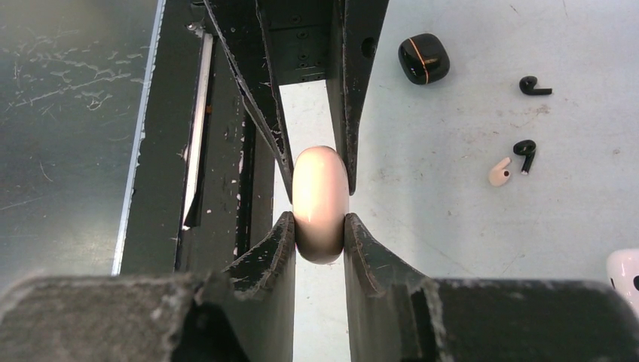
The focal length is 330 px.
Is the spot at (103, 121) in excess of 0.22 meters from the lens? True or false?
true
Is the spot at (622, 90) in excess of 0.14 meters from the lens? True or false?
true
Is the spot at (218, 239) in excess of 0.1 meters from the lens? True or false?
true
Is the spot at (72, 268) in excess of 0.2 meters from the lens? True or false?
true
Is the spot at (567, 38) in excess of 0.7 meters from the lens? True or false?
false
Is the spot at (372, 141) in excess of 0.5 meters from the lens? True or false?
false
